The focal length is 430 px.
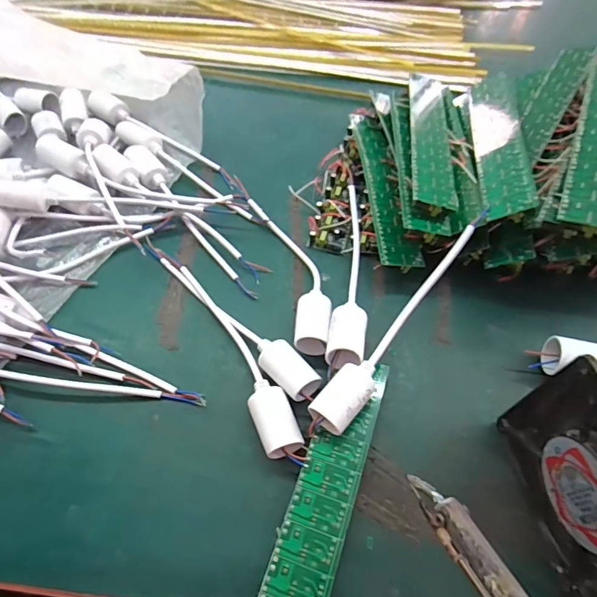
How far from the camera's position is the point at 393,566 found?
0.27 metres

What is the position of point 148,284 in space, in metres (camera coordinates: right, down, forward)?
(-0.133, -0.012, 0.385)

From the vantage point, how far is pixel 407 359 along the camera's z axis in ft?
1.13

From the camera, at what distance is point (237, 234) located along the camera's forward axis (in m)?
0.42

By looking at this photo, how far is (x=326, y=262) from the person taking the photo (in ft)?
1.32

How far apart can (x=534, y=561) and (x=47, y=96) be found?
0.64 m

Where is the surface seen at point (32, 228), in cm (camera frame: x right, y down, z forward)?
(-25.5, -6.7, 41.5)

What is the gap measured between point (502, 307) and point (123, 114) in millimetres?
458

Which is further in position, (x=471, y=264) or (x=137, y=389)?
(x=471, y=264)

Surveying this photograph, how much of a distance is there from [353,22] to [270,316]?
0.50m

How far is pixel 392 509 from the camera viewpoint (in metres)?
0.29

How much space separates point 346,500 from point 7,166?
1.406ft

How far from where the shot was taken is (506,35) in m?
0.69

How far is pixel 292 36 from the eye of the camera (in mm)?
615

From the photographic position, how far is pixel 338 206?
0.42 meters

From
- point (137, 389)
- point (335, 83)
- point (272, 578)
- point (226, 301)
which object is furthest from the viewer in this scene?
point (335, 83)

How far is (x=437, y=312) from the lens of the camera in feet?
1.22

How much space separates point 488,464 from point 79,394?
306 mm

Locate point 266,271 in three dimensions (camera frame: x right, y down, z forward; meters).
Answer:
(-0.029, -0.024, 0.392)

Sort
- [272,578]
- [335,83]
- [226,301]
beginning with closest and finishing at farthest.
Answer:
[272,578], [226,301], [335,83]

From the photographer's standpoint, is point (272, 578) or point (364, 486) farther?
point (364, 486)

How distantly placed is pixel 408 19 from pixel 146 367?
0.61 m

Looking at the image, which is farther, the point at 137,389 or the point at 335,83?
the point at 335,83
